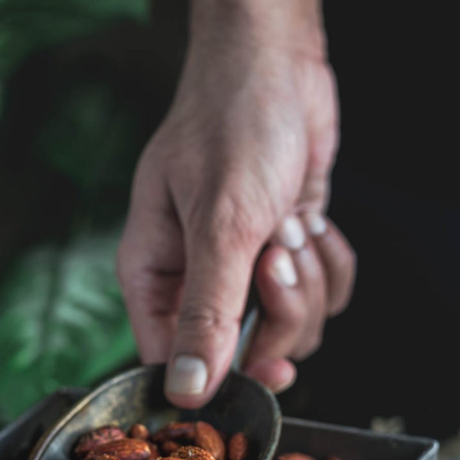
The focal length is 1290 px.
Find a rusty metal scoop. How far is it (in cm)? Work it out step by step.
Pixel: (156, 411)
Opposite edges: (29, 455), (280, 415)
Size in pixels = sqrt((280 - 29)**2 + (455 - 415)**2) = 254 px
True size ~ 9.3 cm
Depth = focal length * true size / size in pixels = 1290 * 9.3 / 254 = 47.2 cm
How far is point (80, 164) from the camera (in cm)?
71.8
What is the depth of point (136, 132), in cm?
72.4
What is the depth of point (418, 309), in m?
0.619
